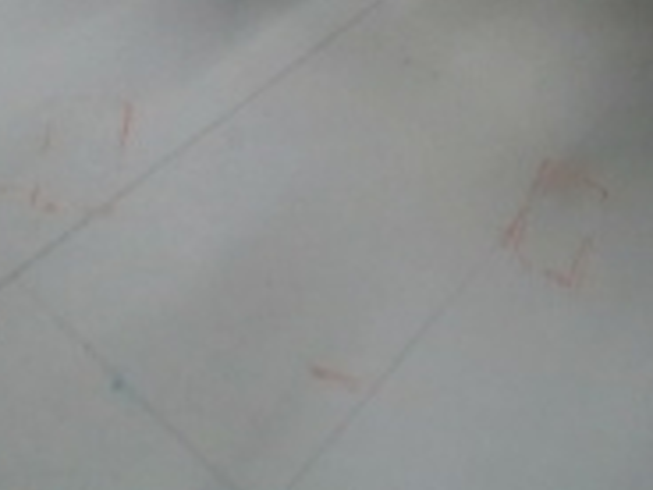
| camera range to point <456, 175> (centimeters) | 25.4 |
| distance to point <527, 76> minus distance to point <62, 463> (centimeters) | 10.1 |
| 3D distance between point <594, 463> and point <62, 463> (centimeters) | 14.0 |
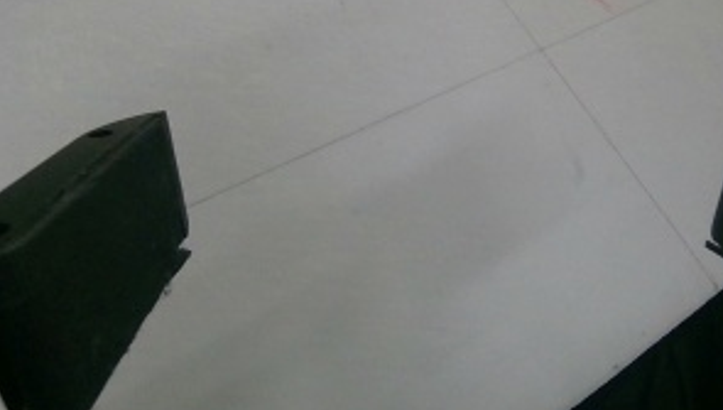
| camera range to point <633, 276> (centimeters) | 17.0 |
| 3D distance between point <564, 227> and point <520, 305> (centimeters) | 3.2 |
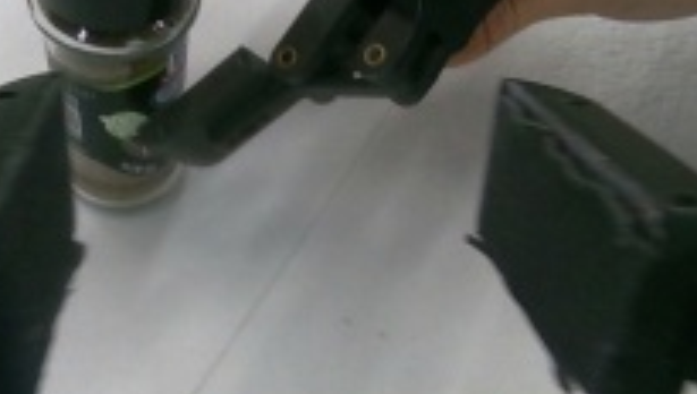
| camera range to point <18, 49> (centimeters) | 25.2 |
| 3D distance between point <351, 212> and point <620, 371> (centimeters) | 16.1 |
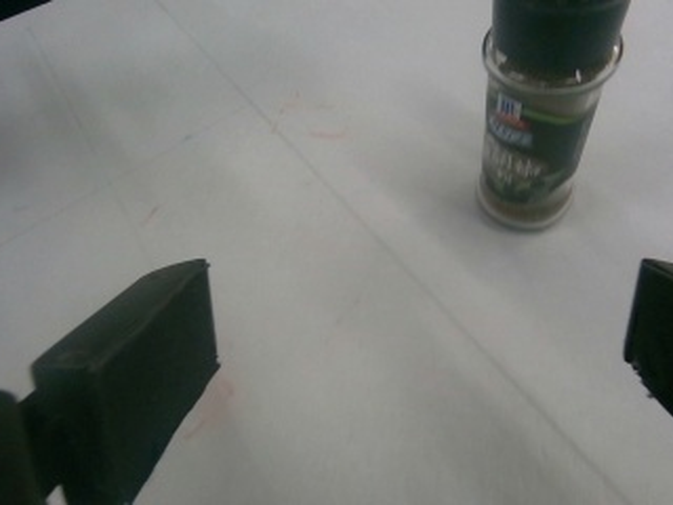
| camera range to point <190, 333> (centimeters) | 8.3 |
| 3D distance between point <190, 333> and point <667, 476> (centimeters) | 15.2 |
